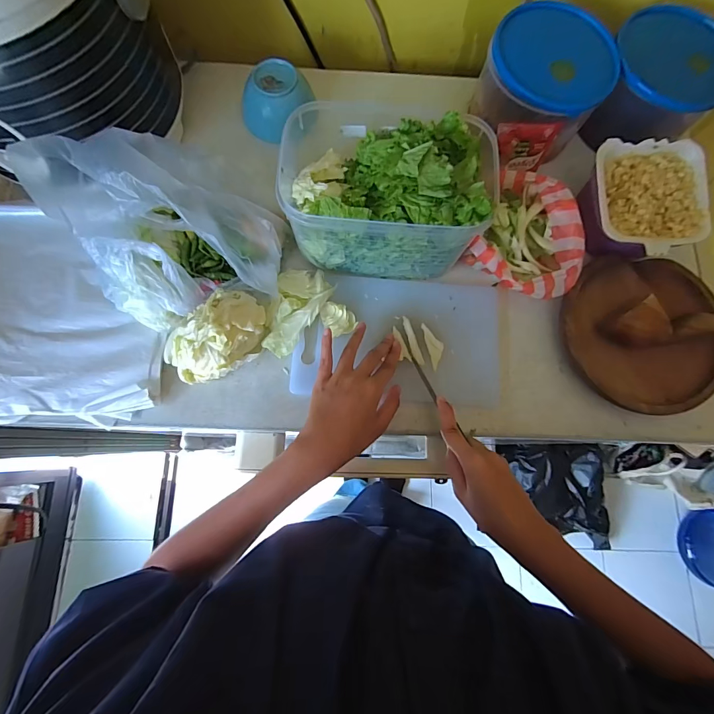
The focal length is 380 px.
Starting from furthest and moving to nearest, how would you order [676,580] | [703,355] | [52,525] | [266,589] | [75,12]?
1. [676,580]
2. [52,525]
3. [703,355]
4. [75,12]
5. [266,589]

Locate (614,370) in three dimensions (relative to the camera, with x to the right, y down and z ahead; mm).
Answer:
(290, 15, 425)

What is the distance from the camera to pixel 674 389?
0.428 metres

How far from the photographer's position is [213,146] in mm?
488

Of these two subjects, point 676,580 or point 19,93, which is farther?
point 676,580

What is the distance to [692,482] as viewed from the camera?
1377 millimetres

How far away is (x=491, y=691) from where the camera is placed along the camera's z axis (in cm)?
19.1

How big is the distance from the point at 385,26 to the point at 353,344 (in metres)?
0.484

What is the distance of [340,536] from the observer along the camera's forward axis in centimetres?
32.1

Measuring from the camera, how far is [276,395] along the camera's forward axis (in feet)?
1.418

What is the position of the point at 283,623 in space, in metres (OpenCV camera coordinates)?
(-0.044, 0.159, 0.225)

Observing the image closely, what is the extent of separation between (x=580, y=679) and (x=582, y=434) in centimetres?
28.7

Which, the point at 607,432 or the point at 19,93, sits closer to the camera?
the point at 19,93

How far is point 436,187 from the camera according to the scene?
34.4 cm

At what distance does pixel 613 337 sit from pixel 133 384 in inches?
21.14

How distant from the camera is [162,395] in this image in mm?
431

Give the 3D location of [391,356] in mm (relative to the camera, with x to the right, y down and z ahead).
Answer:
(38, -1, 422)

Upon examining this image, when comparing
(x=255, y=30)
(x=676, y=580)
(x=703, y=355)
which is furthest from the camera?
(x=676, y=580)

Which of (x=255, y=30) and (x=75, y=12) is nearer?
(x=75, y=12)

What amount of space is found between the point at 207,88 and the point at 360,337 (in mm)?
417

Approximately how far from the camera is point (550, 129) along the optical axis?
1.475 ft

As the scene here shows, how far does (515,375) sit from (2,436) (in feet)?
2.795

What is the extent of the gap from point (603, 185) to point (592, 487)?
119.2 cm
